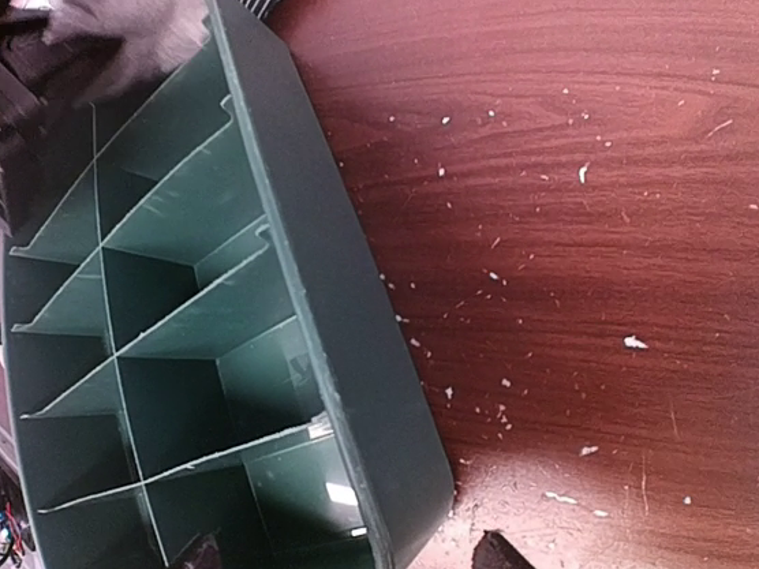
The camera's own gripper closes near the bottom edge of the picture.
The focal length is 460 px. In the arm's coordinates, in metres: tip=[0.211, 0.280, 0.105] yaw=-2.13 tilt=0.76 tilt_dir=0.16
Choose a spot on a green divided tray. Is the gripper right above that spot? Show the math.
Green divided tray: pixel (213, 378)
Spot straight below the gripper: (383, 536)
Gap right in the picture ≈ -0.135 m
Gap up in the picture ≈ 0.040 m
Picture right, in the arm's axes = (cos(yaw), sin(yaw)) = (cos(-2.13), sin(-2.13)) = (-0.531, -0.848)
Picture up, in the arm's axes = (-sin(yaw), cos(yaw)) = (0.848, -0.531)
Move = gap right × picture right + gap up × picture up = -0.135 × (-0.531, -0.848) + 0.040 × (0.848, -0.531) = (0.106, 0.093) m
Target = tip + move = (0.211, 0.280) + (0.106, 0.093) = (0.317, 0.373) m
Length of the move = √(0.106² + 0.093²) = 0.141 m
Lined up (within 0.02 m)? 0.141 ≥ 0.02, so no
